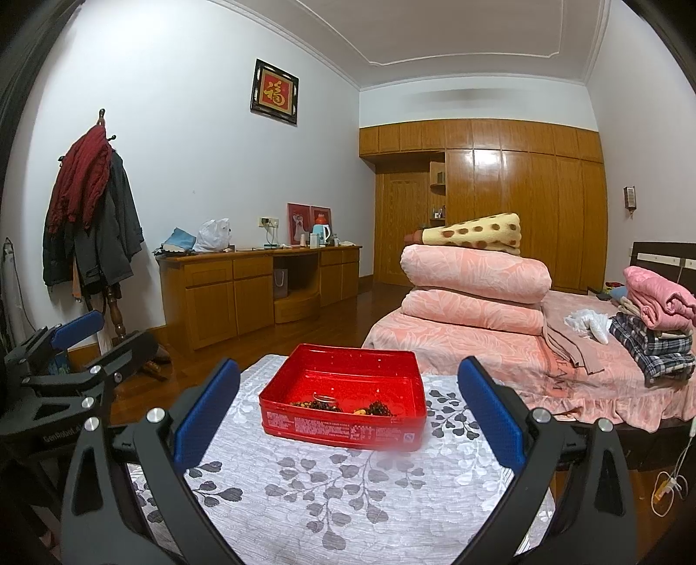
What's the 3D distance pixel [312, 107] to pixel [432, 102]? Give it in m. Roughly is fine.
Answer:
Close to 1.7 meters.
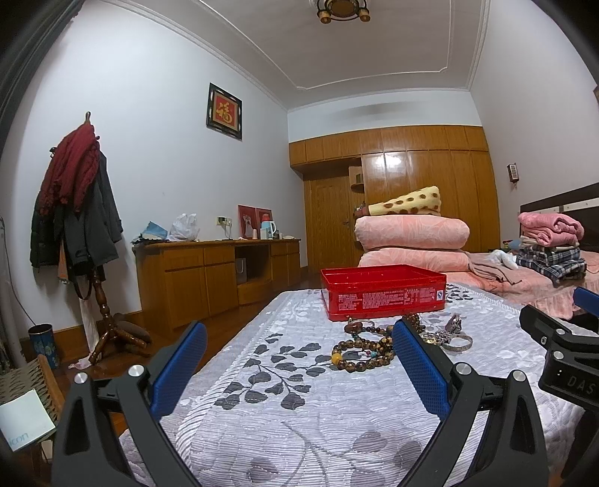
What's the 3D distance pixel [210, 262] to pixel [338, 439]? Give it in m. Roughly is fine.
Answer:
Close to 1.8 meters.
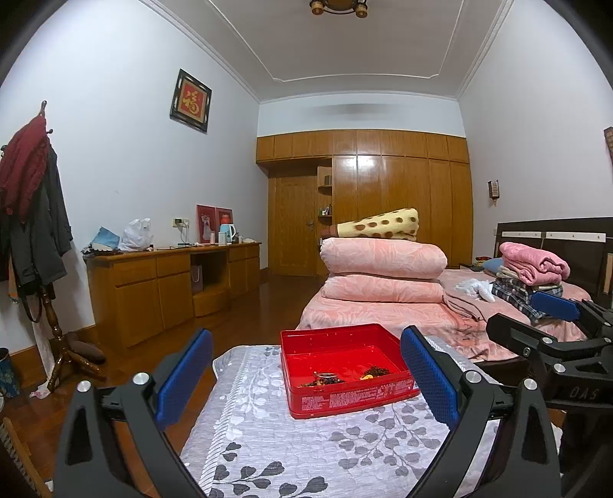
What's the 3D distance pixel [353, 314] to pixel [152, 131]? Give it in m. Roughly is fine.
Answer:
Close to 2.3 meters.
